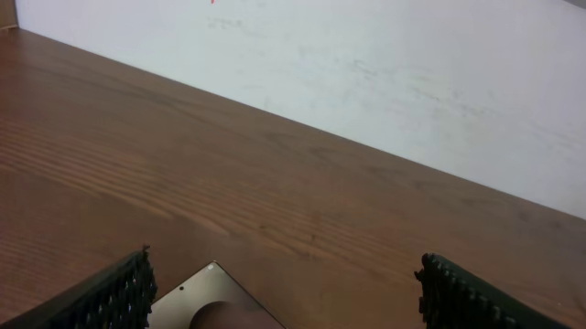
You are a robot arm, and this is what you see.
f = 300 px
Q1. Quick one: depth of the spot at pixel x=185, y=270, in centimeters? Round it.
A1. 26 cm

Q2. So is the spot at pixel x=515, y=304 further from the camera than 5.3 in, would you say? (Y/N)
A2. N

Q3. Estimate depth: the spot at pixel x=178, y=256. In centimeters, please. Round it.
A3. 27 cm

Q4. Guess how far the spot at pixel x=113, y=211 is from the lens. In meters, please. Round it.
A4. 0.29 m

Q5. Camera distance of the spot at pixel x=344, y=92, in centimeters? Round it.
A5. 59 cm

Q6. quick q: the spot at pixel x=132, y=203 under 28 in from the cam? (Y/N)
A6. Y

